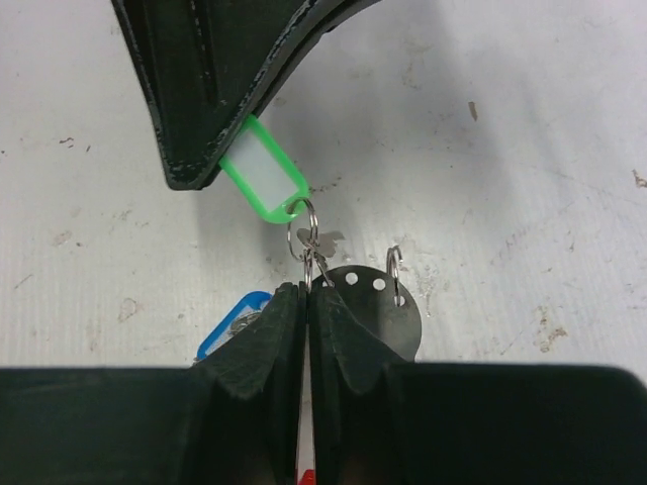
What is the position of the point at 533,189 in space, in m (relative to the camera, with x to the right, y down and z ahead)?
(0.109, -0.028, 0.230)

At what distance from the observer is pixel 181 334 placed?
218 millimetres

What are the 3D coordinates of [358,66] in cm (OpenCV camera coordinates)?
(2.1, -10.5, 26.1)

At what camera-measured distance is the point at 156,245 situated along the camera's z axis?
23.4 cm

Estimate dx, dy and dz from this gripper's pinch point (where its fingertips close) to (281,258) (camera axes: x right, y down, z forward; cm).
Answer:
(-1.6, -1.0, 7.8)

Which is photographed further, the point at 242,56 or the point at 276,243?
the point at 276,243

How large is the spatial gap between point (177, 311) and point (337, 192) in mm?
104

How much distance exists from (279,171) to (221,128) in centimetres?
2.5

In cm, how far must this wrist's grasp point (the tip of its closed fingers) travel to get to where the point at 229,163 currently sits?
5.8

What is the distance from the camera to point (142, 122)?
0.259 metres

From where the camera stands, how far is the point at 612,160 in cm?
23.2

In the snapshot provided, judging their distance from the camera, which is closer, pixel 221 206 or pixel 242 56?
pixel 242 56

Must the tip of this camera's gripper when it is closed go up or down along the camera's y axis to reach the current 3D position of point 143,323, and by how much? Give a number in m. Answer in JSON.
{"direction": "down", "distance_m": 0.023}

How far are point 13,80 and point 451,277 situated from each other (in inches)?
11.62

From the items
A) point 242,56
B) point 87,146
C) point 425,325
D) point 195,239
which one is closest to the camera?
point 242,56

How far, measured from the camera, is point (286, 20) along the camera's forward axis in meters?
0.137

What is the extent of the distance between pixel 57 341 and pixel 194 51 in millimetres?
167

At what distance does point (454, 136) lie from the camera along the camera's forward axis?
242 millimetres

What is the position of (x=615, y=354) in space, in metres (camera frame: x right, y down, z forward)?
(0.135, 0.052, 0.203)

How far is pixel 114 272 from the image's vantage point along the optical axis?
231 mm

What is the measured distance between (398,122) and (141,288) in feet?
0.546

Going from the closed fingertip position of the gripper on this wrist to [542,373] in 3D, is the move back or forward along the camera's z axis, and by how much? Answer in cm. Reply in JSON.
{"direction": "back", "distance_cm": 11.6}

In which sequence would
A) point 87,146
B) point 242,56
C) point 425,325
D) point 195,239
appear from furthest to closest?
point 87,146 > point 195,239 > point 425,325 > point 242,56

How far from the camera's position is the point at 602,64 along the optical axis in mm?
251

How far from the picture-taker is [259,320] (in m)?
0.105

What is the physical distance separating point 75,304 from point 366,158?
17.4cm

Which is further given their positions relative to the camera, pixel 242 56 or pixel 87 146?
pixel 87 146
